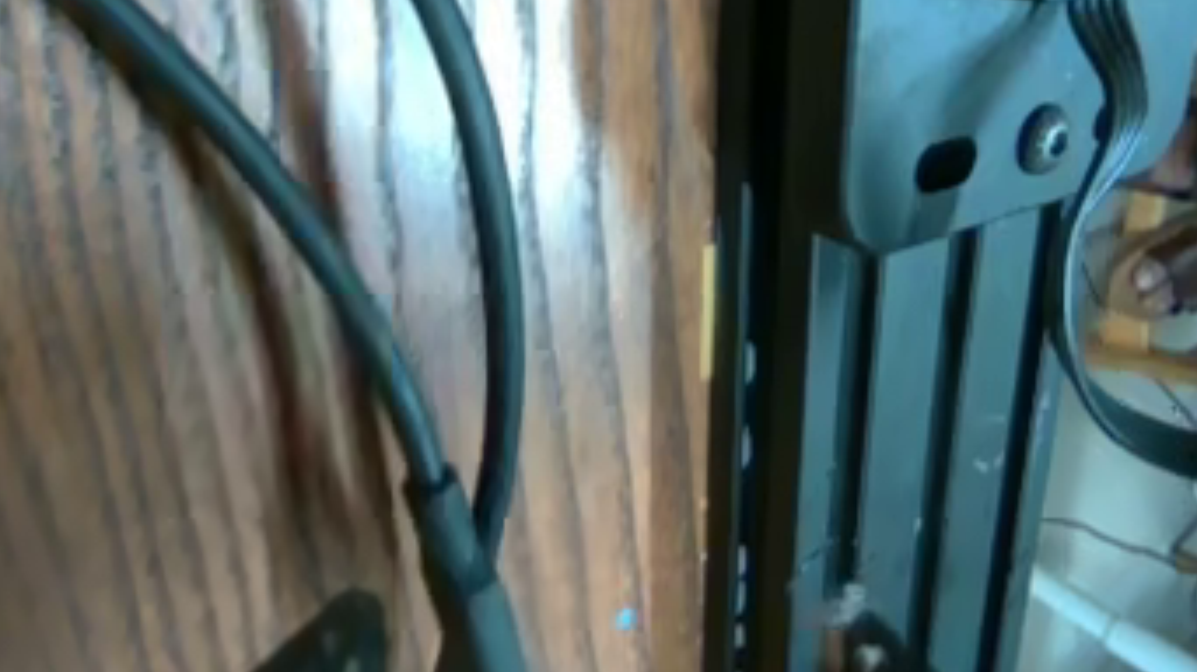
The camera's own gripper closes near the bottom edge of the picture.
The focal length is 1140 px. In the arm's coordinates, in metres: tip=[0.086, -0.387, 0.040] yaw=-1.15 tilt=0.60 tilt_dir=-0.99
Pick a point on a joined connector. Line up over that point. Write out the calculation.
Joined connector: at (470, 603)
Where the gripper would land: (409, 449)
Offset right in the image ~ 0.004 m
Offset up in the image ~ -0.019 m
Image right, in the arm's axes = (cos(yaw), sin(yaw)) = (cos(-1.15), sin(-1.15)) = (0.408, -0.913)
Image up, in the arm's axes = (-sin(yaw), cos(yaw)) = (0.913, 0.408)
Move = offset right * image right + offset up * image up = 0.004 * (0.408, -0.913) + (-0.019) * (0.913, 0.408) = (-0.016, -0.011) m
New position = tip + move = (0.086, -0.387) + (-0.016, -0.011) = (0.070, -0.398) m
Length of the move = sqrt((-0.016)**2 + (-0.011)**2) = 0.019 m
Lined up before moving (within 0.02 m)? 0.019 < 0.02, so yes
